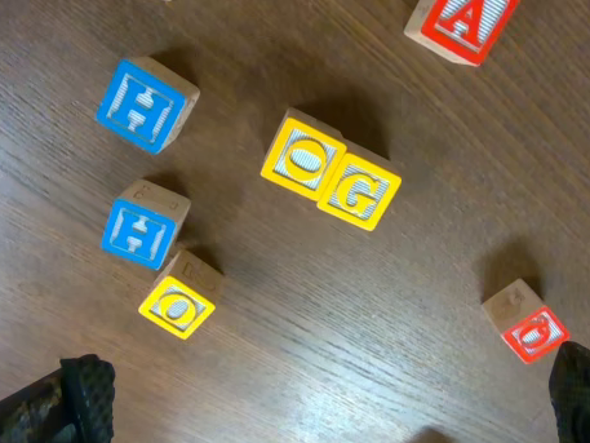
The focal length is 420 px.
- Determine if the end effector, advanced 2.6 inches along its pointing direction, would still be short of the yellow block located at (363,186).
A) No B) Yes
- B)
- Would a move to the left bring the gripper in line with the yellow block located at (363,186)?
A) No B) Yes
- A)
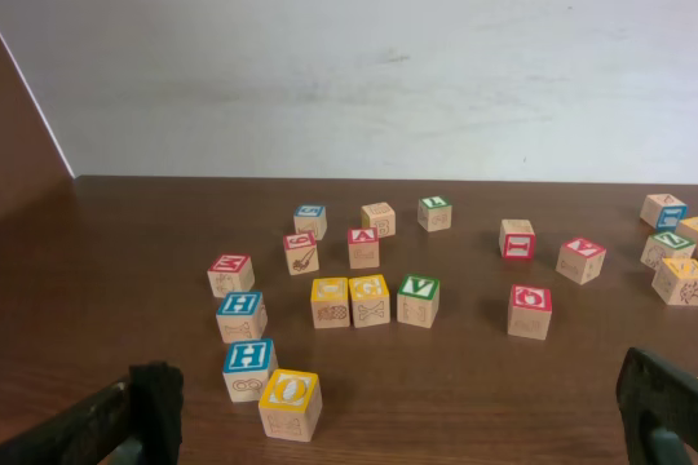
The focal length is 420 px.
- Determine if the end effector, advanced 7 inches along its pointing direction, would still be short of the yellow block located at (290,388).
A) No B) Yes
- A)
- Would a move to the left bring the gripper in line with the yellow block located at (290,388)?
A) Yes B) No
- A)
